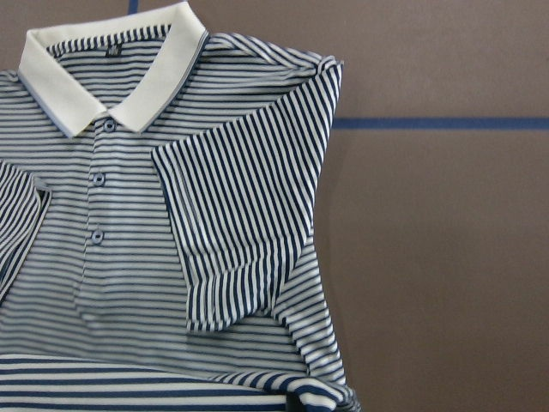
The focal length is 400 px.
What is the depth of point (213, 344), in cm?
31.2
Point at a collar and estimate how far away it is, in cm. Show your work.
Location: (62, 96)
Opposite edges: (29, 90), (194, 61)
Apparent size = sqrt((194 - 29)^2 + (90 - 61)^2) = 168 px
Actual size ≈ 16.5 cm
Depth = focal length * actual size / apparent size = 400 * 16.5 / 168 = 39.3 cm
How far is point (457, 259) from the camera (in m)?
0.298
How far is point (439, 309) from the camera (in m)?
0.295
